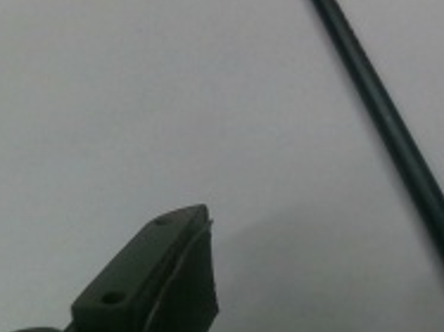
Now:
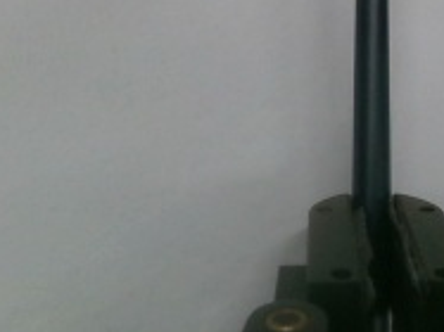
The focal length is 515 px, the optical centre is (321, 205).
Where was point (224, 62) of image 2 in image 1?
[305, 93]
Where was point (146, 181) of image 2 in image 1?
[232, 195]
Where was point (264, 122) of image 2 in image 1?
[337, 147]
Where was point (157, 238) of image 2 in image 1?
[239, 245]
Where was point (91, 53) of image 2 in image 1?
[192, 80]
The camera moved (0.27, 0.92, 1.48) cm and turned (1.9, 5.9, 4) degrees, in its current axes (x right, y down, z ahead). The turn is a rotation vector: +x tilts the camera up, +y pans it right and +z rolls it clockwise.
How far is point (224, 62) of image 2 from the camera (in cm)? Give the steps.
In image 1: (305, 93)
Lens distortion: small
Corrected for the turn = (305, 93) rotated by (-1.9, -5.9, -4) degrees = (245, 113)
Disparity in y = 113 - 62 = 51 px
Pixels from centre = 113 - 205 = -92 px
Depth = (focal length * move down - pixels from centre * move ahead) / disparity = (515 * 0.92 - (-92) * 1.48) / 51 = (473.8 - (-136.16)) / 51 = 609.96 / 51 = 12.0 cm
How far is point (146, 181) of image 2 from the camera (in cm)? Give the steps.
In image 1: (232, 195)
Lens distortion: small
Corrected for the turn = (232, 195) rotated by (-1.9, -5.9, -4) degrees = (176, 220)
Disparity in y = 220 - 181 = 39 px
Pixels from centre = 220 - 205 = 15 px
Depth = (focal length * move down - pixels from centre * move ahead) / disparity = (515 * 0.92 - 15 * 1.48) / 39 = (473.8 - 22.2) / 39 = 451.6 / 39 = 11.6 cm
